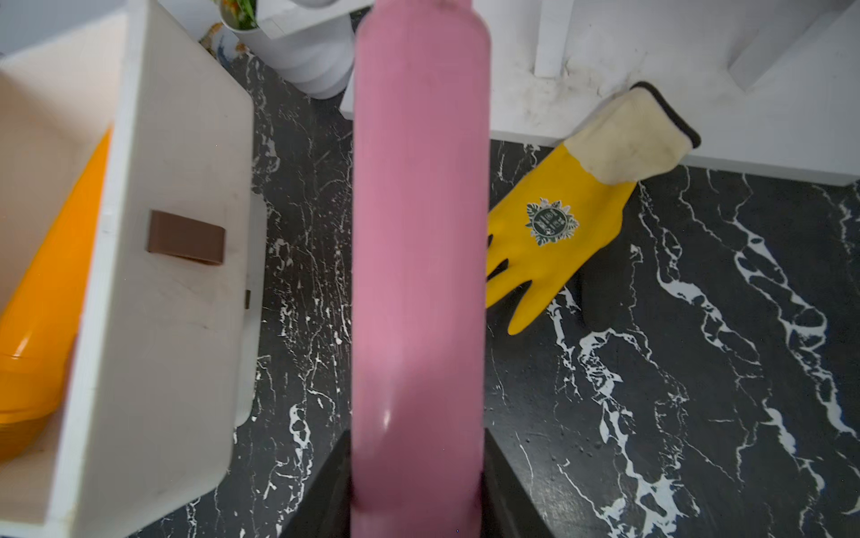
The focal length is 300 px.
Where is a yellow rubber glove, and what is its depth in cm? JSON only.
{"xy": [556, 219], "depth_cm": 26.9}
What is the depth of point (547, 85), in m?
0.301
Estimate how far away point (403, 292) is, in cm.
6.5
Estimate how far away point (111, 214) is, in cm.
13.6
